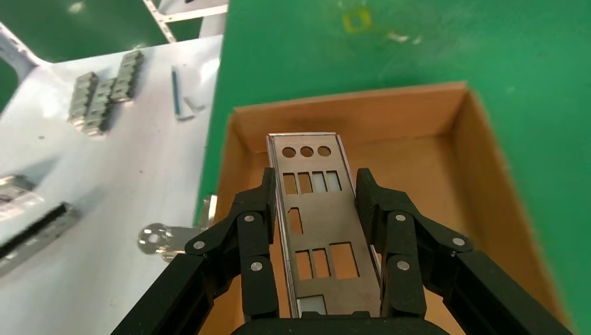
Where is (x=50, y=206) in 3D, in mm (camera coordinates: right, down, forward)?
(-359, 51, 438)

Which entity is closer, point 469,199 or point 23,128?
point 469,199

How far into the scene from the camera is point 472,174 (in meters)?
0.21

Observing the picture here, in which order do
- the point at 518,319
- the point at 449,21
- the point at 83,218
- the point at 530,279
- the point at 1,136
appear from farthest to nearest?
the point at 1,136 → the point at 83,218 → the point at 449,21 → the point at 530,279 → the point at 518,319

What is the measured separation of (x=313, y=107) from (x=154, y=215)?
0.29m

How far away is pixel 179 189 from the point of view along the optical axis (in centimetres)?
41.5

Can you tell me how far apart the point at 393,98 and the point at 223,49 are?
232 millimetres

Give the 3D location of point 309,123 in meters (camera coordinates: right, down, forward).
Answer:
(0.011, -0.037, 0.240)

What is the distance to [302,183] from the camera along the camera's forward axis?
178 millimetres

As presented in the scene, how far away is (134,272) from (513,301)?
1.278ft

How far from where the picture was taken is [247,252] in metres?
0.10

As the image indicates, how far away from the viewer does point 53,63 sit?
63.2cm

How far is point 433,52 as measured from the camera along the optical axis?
0.30 metres

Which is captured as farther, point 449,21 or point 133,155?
point 133,155

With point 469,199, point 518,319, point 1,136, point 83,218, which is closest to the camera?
point 518,319

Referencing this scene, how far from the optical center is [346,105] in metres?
0.22

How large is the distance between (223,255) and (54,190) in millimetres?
482

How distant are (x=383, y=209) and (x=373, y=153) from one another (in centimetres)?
13.0

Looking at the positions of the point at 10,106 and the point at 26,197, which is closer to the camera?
the point at 26,197

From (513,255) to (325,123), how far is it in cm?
14.9

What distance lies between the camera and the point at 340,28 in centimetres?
34.3

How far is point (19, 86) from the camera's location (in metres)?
0.61

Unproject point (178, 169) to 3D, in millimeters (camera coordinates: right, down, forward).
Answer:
(-169, -2, 433)
